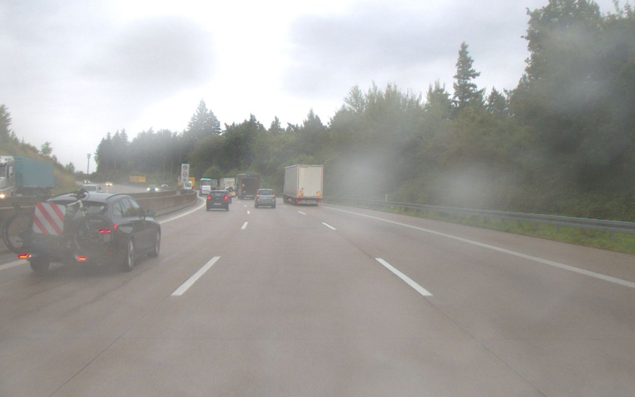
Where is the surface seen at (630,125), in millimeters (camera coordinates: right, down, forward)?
(13096, -2895, 28791)

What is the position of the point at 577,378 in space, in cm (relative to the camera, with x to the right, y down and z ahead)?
(217, 142, 575)

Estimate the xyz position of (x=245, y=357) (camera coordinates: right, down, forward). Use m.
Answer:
(-0.68, 1.41, 6.44)

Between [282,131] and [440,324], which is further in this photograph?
[282,131]

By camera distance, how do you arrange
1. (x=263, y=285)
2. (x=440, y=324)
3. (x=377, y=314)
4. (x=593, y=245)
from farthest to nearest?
(x=593, y=245) > (x=263, y=285) > (x=377, y=314) > (x=440, y=324)

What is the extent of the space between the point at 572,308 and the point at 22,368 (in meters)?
6.69

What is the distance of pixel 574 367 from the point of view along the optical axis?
6083 mm

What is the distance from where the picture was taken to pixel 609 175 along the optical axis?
34.4 m

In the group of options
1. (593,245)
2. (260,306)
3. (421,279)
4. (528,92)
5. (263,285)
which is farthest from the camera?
(528,92)

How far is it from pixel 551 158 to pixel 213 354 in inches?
1349

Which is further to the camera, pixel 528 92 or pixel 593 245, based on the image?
pixel 528 92

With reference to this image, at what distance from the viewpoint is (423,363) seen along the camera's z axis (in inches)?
242

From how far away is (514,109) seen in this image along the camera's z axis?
116 feet

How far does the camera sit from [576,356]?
6.47 meters

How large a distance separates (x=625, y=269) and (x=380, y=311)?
7.34 meters

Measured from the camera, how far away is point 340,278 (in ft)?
39.5

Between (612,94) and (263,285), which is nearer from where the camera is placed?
(263,285)

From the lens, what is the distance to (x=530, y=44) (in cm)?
3508

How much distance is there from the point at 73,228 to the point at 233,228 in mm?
17206

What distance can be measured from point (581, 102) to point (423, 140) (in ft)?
131

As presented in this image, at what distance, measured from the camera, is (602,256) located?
55.2 ft

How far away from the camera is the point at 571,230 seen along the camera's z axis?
77.8 ft

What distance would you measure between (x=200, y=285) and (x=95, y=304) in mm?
1646
